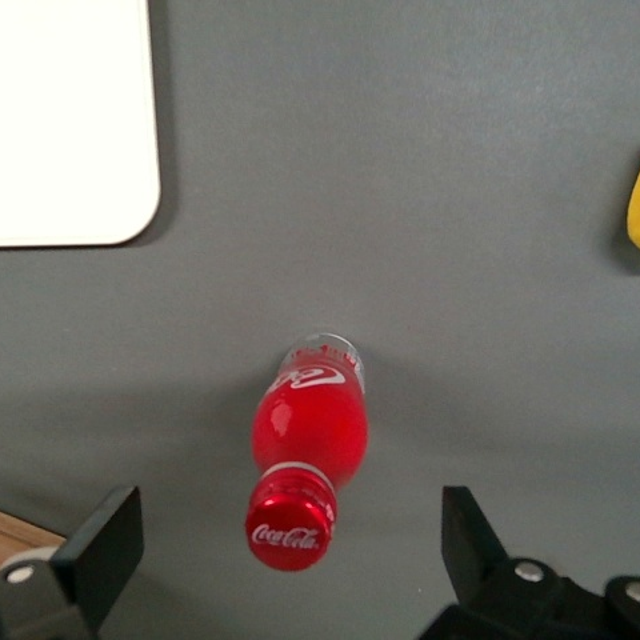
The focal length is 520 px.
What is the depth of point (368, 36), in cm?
30.0
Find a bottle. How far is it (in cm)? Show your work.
Location: (310, 423)
Opposite edges: (252, 448), (361, 455)
Span in pixels = sqrt((361 - 252)**2 + (455 - 448)**2) = 109 px
Physical span ~ 4.6 cm
Distance from the camera = focal length * physical span / span in pixels = 520 * 4.6 / 109 = 21.9 cm
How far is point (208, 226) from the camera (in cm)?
32.2
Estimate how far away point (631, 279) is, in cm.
31.8
